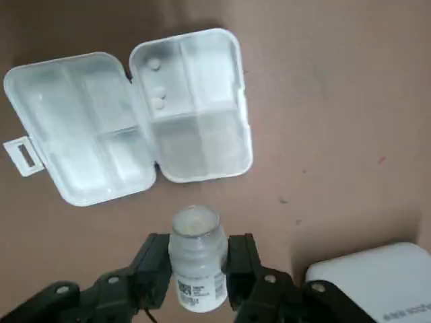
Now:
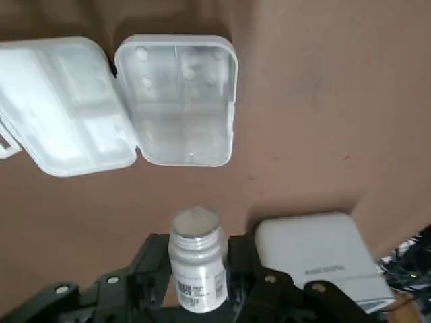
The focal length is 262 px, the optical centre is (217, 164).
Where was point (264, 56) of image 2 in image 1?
[263, 53]
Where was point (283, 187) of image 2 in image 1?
[322, 210]
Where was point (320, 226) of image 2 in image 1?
[382, 259]
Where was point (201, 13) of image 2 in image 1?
[200, 22]
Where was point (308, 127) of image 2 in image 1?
[328, 125]
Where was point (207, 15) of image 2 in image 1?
[205, 22]
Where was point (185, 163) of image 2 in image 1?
[207, 177]
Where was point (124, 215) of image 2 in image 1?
hidden
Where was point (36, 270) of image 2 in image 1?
out of view
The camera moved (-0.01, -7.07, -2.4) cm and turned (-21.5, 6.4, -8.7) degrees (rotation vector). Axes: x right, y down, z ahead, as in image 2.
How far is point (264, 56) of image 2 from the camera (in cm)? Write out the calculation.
In image 1: (263, 53)
Lens distortion: small
Corrected for the turn = (263, 53) rotated by (21.5, -6.4, 8.7) degrees = (271, -79)
Shift in y = -79 - 56 = -135 px
Pixels from centre = -79 - 164 = -243 px
Depth = (focal length * move down - pixels from centre * move ahead) / shift = (262 * (-7.07) - (-243) * (-2.4)) / (-135) = (-1852.34 - 583.2) / (-135) = -2435.54 / (-135) = 18.0 cm
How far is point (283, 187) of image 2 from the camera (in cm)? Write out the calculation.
In image 1: (322, 210)
Lens distortion: small
Corrected for the turn = (322, 210) rotated by (21.5, -6.4, 8.7) degrees = (288, 124)
Shift in y = 124 - 187 = -63 px
Pixels from centre = 124 - 164 = -40 px
Depth = (focal length * move down - pixels from centre * move ahead) / shift = (262 * (-7.07) - (-40) * (-2.4)) / (-63) = (-1852.34 - 96) / (-63) = -1948.34 / (-63) = 30.9 cm
